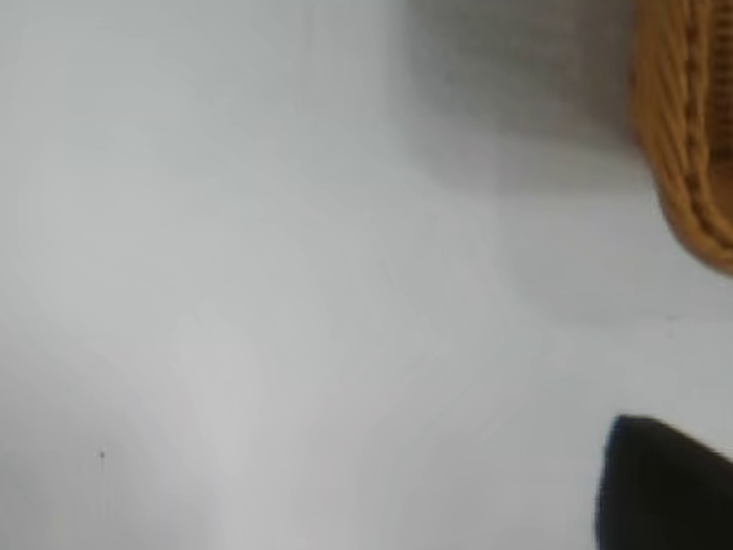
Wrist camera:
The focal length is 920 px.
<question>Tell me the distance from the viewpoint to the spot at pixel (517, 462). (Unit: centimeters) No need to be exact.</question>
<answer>It's about 39 centimeters away.</answer>
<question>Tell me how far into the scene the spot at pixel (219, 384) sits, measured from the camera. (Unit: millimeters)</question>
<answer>About 362 millimeters.</answer>
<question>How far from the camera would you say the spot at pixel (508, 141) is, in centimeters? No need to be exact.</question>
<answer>Maybe 37 centimeters.</answer>
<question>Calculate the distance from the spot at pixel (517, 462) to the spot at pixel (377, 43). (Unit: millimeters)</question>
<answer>About 181 millimeters.</answer>
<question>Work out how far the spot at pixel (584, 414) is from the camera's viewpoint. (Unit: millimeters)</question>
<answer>390 millimeters from the camera.</answer>
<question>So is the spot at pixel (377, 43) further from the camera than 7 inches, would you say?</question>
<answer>Yep</answer>
